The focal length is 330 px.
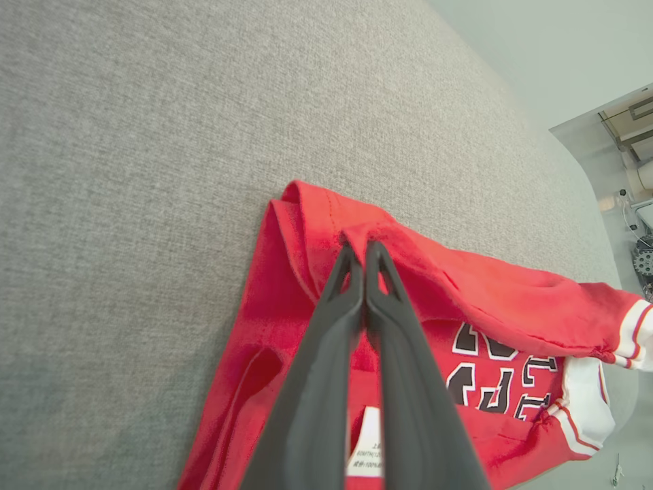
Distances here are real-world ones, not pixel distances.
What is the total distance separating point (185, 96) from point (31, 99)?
0.049 meters

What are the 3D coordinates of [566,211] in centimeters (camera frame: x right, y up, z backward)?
(30.7, 4.3, -39.8)

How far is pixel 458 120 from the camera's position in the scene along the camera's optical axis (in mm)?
266

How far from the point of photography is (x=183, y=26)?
0.141 meters

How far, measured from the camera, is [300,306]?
5.56 inches

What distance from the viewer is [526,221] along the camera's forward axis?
11.87 inches

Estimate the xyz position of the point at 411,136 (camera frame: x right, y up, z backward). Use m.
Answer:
(0.057, 0.073, -0.218)

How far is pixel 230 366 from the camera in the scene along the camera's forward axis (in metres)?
0.127

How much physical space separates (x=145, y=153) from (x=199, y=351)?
0.244 ft

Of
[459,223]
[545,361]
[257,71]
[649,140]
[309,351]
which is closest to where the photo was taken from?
[309,351]

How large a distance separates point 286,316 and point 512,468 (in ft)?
0.686

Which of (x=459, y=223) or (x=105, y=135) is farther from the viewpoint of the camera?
(x=459, y=223)

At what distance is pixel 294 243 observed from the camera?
13.9cm

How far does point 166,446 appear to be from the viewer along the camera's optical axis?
11.8 cm

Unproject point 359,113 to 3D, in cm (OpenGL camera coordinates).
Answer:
(2.0, 7.7, -19.2)

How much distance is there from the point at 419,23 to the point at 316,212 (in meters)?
0.247

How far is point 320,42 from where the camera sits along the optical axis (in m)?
0.188

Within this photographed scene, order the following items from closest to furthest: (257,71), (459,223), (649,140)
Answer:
(257,71) < (459,223) < (649,140)

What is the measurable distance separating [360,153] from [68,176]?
0.130 metres

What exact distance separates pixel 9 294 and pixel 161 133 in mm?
70

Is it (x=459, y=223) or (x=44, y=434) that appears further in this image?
(x=459, y=223)

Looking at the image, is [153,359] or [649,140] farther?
[649,140]

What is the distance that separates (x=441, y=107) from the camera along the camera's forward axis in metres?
0.254
